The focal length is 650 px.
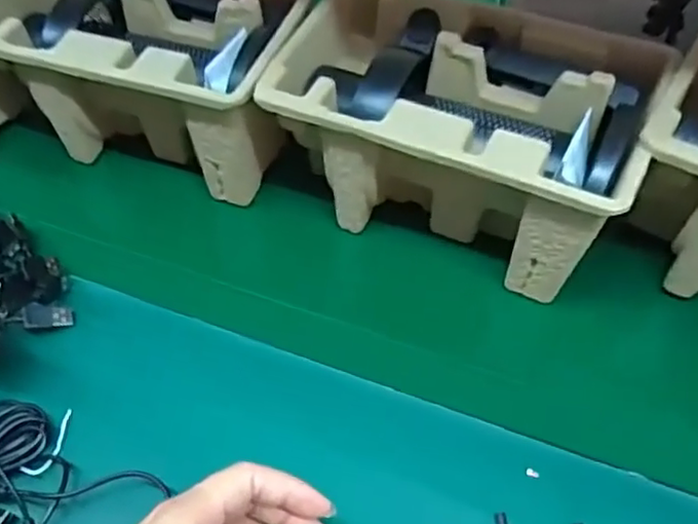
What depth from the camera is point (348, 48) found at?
1.602 feet

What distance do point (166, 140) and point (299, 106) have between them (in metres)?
0.146

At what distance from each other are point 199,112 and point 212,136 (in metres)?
0.024

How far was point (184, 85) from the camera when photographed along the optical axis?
415 millimetres

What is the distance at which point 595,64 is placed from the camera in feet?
1.447

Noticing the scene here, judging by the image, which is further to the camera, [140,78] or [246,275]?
[246,275]

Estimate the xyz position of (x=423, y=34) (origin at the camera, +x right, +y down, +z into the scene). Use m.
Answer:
(0.048, -0.149, 0.459)

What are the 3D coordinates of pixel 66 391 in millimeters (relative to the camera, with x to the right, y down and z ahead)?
(-177, 81, 388)

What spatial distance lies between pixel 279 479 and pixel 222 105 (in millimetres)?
237

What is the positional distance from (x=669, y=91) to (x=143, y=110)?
335 millimetres

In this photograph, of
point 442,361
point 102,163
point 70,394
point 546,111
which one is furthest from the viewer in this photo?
point 102,163

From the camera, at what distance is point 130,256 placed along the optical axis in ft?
1.789

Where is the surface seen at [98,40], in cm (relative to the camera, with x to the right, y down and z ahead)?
(-17.0, -14.8, 44.7)

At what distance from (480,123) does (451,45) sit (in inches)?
2.17

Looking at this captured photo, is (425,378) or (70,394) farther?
(425,378)

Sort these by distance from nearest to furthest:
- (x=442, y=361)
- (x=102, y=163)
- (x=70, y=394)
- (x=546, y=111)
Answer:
(x=70, y=394)
(x=546, y=111)
(x=442, y=361)
(x=102, y=163)

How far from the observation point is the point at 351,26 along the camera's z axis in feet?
1.557

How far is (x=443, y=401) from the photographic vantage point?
48.1 cm

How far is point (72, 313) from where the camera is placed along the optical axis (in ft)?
1.381

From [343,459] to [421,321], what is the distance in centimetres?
14.5

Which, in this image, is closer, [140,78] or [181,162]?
[140,78]

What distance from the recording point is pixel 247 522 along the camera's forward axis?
0.972ft

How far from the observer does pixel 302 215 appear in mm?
507
